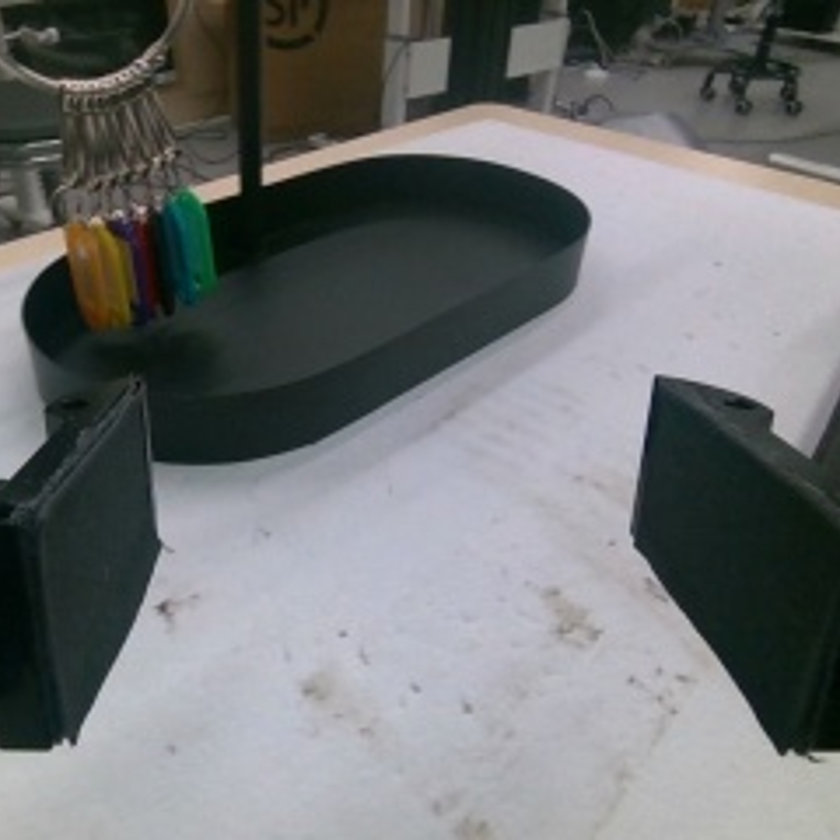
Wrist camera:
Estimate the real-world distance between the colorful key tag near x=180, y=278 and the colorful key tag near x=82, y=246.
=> About 4.0 centimetres.
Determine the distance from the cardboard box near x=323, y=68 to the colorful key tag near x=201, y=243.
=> About 240.2 centimetres.
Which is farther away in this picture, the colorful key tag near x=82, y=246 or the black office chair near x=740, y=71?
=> The black office chair.
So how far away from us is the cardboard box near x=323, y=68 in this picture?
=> About 246.3 centimetres.
